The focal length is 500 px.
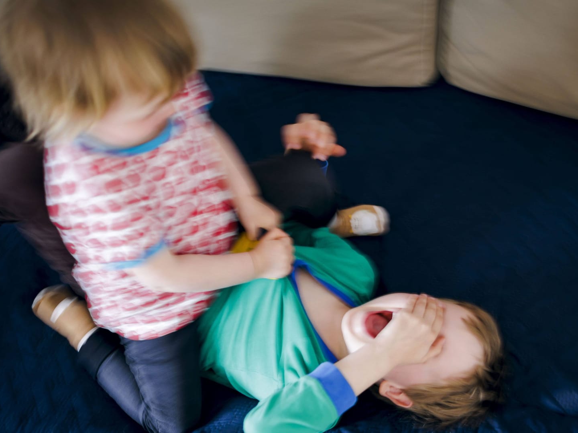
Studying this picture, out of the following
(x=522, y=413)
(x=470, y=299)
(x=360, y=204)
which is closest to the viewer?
(x=522, y=413)

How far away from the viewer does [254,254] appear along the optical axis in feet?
2.73

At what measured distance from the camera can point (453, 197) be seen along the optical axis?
115 cm

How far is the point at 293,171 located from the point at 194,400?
18.7 inches

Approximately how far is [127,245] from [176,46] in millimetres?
273

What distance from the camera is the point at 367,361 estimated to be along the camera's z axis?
2.59ft

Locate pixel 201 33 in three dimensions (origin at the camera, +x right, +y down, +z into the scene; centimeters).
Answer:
(-24, -51, 142)

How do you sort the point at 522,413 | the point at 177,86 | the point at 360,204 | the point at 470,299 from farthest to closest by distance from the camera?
the point at 360,204
the point at 470,299
the point at 522,413
the point at 177,86

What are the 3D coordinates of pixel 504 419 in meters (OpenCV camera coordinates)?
(0.36, 0.34, 0.83)

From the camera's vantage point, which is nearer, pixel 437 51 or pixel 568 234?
pixel 568 234

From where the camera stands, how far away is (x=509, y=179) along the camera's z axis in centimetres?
116

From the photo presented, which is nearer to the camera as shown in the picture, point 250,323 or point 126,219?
point 126,219

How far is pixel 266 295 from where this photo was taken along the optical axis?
91 cm

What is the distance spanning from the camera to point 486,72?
1276mm

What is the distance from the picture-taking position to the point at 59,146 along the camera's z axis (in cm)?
68

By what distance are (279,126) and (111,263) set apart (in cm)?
72

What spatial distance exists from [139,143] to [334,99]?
0.78 m

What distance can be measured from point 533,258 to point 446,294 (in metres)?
0.20

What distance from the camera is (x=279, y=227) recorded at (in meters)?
1.06

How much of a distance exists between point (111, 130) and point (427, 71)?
989 mm

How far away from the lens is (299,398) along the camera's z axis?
75cm

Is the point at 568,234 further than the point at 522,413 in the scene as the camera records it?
Yes

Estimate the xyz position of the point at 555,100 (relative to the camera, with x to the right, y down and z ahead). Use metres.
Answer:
(0.66, -0.29, 1.22)
